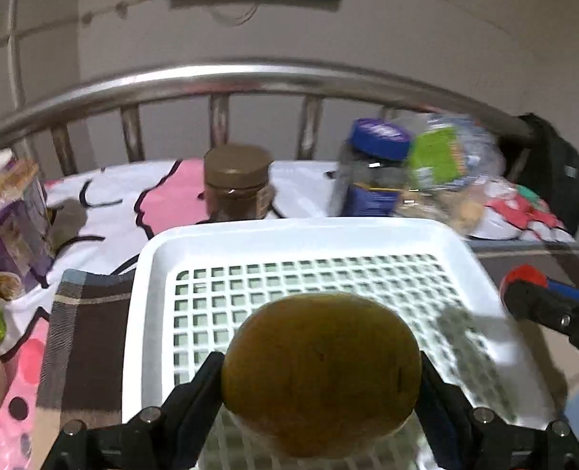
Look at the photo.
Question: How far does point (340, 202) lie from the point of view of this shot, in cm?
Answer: 30.4 cm

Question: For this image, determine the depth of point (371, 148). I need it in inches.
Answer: 10.0 in

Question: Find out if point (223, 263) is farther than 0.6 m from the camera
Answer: no

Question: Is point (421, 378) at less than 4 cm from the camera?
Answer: no

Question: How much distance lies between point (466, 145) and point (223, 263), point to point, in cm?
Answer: 29.8 cm

